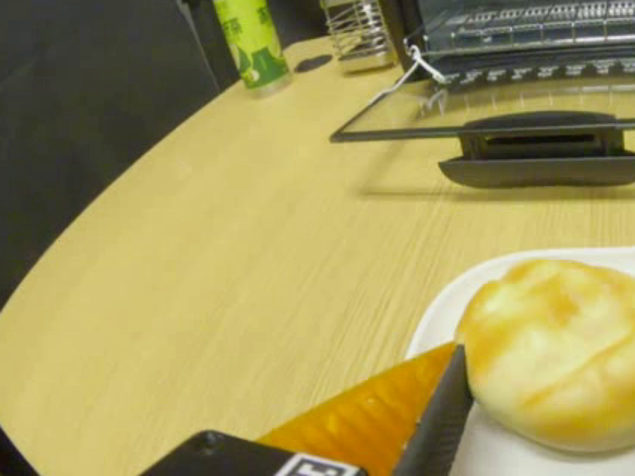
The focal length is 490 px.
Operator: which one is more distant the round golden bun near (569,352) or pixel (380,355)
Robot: pixel (380,355)
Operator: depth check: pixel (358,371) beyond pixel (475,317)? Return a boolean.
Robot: true
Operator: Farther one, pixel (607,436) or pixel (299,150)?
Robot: pixel (299,150)
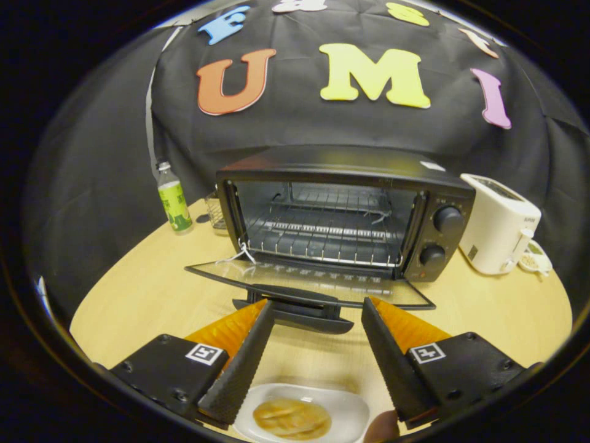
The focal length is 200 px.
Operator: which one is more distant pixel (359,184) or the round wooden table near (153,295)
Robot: round wooden table near (153,295)
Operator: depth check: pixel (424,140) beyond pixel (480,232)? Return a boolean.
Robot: true
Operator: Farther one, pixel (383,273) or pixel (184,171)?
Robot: pixel (184,171)
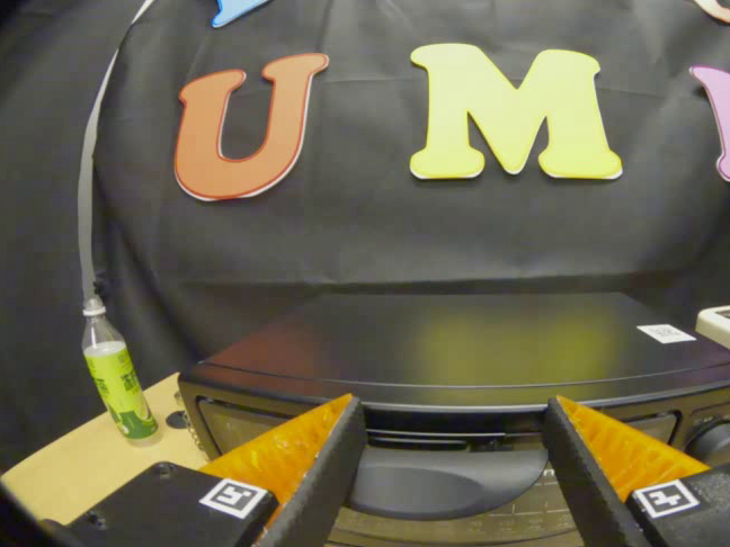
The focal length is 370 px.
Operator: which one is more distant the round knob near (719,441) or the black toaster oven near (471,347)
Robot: black toaster oven
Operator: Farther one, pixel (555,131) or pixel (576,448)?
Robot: pixel (555,131)
